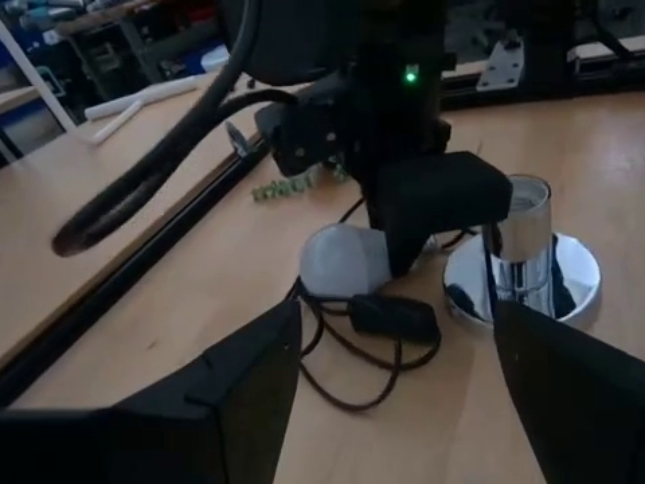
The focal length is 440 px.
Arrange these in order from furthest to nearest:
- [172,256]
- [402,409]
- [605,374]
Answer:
[172,256] → [402,409] → [605,374]

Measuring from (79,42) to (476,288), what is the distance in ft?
12.152

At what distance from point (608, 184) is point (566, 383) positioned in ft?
1.096

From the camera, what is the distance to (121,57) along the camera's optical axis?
10.828 feet

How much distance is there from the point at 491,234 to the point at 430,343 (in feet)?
0.255

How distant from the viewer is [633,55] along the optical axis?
458mm

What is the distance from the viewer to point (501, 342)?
103mm

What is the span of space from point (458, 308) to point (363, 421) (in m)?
0.093

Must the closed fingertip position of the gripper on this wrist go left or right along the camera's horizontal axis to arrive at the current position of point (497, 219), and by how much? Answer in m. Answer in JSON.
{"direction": "right", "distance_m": 0.066}

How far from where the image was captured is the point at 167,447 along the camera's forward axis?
4.9 cm

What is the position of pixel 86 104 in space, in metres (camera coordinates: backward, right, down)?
(-3.396, -1.748, -1.026)

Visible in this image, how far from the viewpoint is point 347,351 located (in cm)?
29.3

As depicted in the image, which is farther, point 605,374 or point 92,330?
point 92,330

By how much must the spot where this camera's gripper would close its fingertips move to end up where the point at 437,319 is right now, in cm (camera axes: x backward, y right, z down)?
(-18.0, 5.8, 3.2)

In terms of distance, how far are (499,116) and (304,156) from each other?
0.348 metres

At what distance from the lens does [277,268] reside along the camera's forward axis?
15.60 inches

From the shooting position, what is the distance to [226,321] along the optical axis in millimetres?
361

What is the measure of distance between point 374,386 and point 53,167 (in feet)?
3.039

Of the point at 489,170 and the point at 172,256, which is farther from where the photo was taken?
the point at 172,256

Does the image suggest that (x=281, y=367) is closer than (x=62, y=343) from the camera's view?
Yes

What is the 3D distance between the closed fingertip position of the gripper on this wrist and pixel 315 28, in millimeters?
119

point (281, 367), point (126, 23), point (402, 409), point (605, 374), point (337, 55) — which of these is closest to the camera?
point (605, 374)

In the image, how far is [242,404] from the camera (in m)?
0.070

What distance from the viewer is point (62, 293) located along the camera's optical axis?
479 mm

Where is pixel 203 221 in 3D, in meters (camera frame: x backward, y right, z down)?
(-0.525, -0.138, -0.024)

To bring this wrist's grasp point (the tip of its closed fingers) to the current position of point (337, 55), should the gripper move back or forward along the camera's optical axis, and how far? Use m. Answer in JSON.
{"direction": "forward", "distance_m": 0.076}

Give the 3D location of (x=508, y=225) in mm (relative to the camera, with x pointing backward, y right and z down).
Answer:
(-232, 103, -9)
